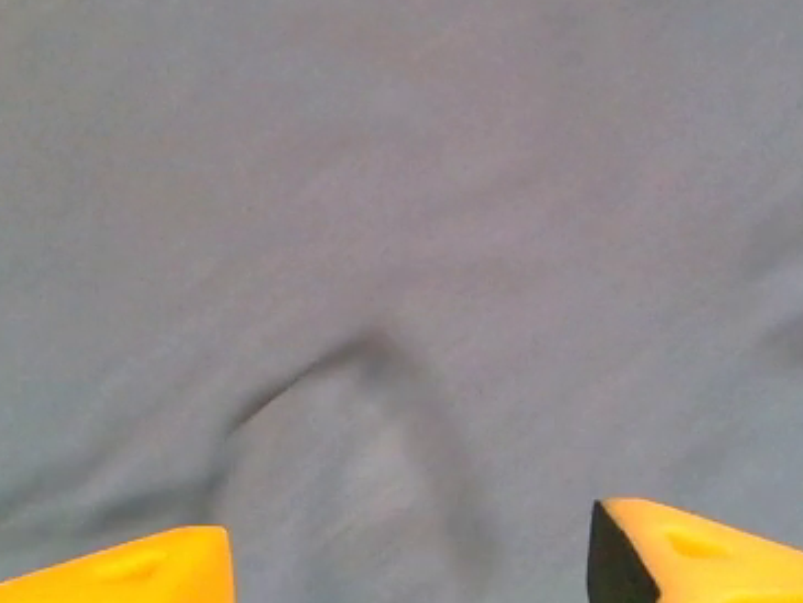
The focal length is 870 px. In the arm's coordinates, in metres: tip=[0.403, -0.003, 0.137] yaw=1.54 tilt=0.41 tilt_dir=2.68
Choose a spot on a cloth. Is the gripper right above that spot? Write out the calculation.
Cloth: pixel (601, 80)
Going straight down, the gripper lands at: (326, 325)
Gap right in the picture ≈ 0.072 m
Gap up in the picture ≈ 0.060 m
Picture right, in the arm's axes = (cos(yaw), sin(yaw)) = (cos(1.54), sin(1.54)) = (0.031, 1.000)
Picture up, in the arm's axes = (-sin(yaw), cos(yaw)) = (-1.000, 0.031)
Move = gap right · picture right + gap up · picture up = 0.072 · (0.031, 1.000) + 0.060 · (-1.000, 0.031) = (-0.058, 0.074) m
Goal = tip + move = (0.403, -0.003) + (-0.058, 0.074) = (0.345, 0.071) m
Distance to move = √((-0.058)² + 0.074²) = 0.094 m
Lined up (within 0.02 m)? 0.094 ≥ 0.02, so no
